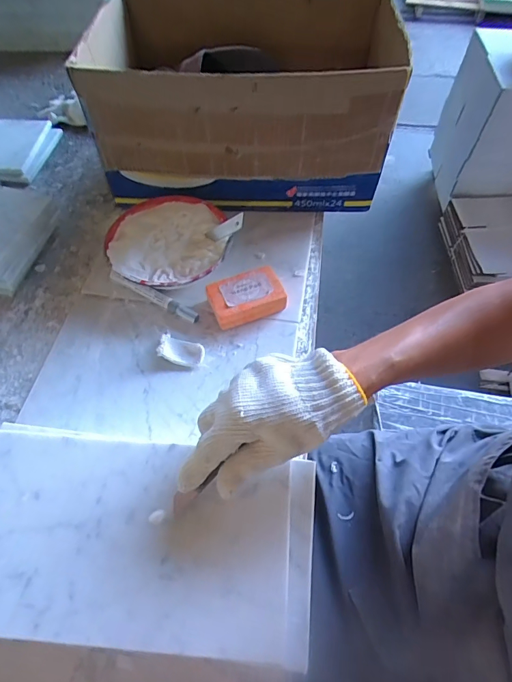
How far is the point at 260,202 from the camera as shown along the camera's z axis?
61.3 cm

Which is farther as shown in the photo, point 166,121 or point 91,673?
point 166,121

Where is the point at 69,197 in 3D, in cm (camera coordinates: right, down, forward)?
(-32.1, -24.8, 68.1)

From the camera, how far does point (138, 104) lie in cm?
50.2

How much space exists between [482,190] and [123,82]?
1458 mm

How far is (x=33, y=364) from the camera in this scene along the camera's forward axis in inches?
19.63

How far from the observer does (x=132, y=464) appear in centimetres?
35.1

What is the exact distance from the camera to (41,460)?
14.04 inches

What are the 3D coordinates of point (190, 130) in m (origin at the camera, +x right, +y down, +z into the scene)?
(-0.085, -0.276, 0.517)

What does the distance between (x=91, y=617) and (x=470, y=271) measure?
4.852ft

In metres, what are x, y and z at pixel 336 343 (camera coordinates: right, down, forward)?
(0.325, 0.010, 1.587)

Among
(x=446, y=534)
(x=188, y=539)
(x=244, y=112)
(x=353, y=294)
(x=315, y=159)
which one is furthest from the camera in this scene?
(x=353, y=294)

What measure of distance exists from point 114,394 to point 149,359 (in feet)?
0.195

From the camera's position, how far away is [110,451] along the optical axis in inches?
14.08

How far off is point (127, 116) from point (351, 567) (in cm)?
60.8

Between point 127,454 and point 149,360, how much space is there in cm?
15.7

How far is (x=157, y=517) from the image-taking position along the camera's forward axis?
0.328 metres

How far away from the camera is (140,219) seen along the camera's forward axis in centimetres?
55.9

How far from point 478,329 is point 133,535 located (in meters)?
0.329

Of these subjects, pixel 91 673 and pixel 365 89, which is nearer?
pixel 91 673

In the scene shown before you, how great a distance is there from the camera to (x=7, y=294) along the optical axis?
1.847 feet

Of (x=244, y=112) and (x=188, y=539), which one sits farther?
(x=244, y=112)

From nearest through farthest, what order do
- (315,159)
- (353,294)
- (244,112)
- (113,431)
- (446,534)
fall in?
(446,534)
(113,431)
(244,112)
(315,159)
(353,294)
